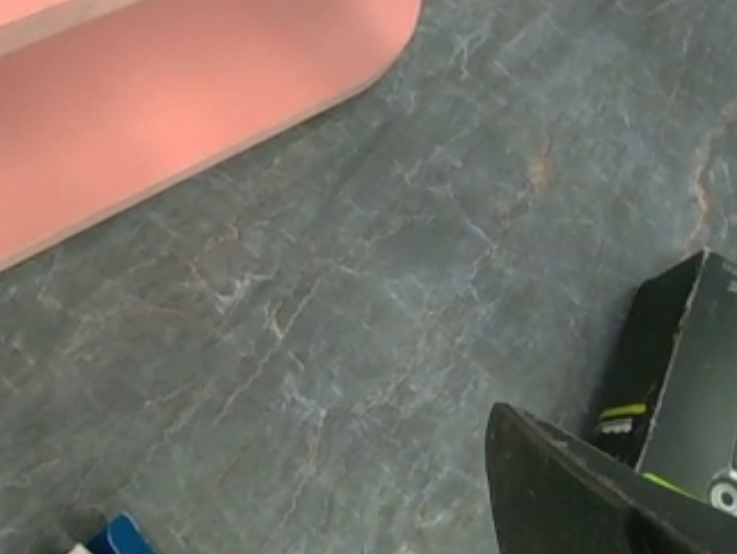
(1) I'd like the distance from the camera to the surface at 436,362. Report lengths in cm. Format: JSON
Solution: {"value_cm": 47.7}
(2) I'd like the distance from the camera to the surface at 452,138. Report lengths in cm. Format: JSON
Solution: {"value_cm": 53.7}
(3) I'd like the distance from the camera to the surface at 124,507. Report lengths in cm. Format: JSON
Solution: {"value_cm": 39.1}
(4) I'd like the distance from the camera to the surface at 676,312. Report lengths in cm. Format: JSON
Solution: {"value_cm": 48.6}
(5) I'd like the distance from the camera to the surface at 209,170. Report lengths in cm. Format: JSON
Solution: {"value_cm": 47.1}
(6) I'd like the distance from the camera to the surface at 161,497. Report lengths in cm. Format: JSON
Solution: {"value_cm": 39.9}
